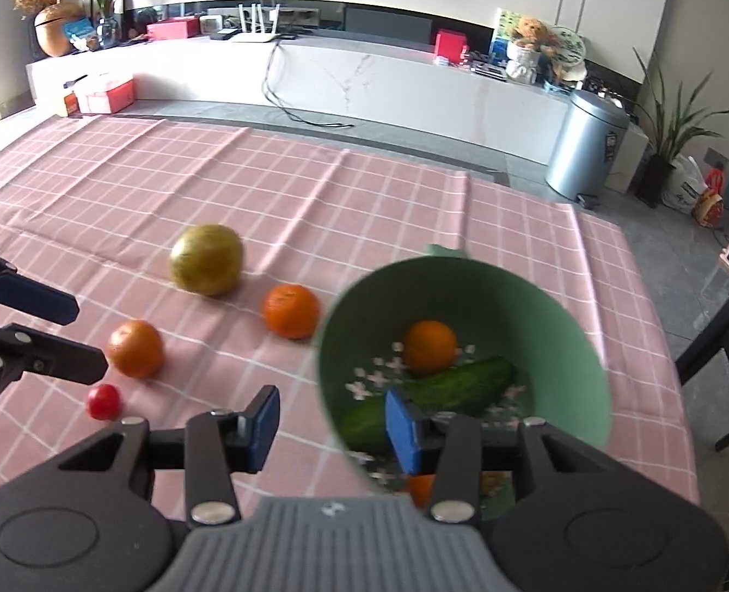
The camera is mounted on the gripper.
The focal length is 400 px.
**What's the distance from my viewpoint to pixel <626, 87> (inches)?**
Pixel <626, 87> is at a depth of 56.9in.

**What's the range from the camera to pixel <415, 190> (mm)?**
The estimated depth of pixel <415, 190> from the camera is 524mm.

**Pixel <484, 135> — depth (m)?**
Relative to the camera, pixel <484, 135> sits at a depth of 1.594m.

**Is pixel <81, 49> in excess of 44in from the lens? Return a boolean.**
true

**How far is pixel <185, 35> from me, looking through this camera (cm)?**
The estimated depth of pixel <185, 35> from the camera is 160.3cm.

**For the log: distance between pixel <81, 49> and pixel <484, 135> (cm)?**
From pixel <81, 49> to pixel <484, 135> it is 221.6cm.

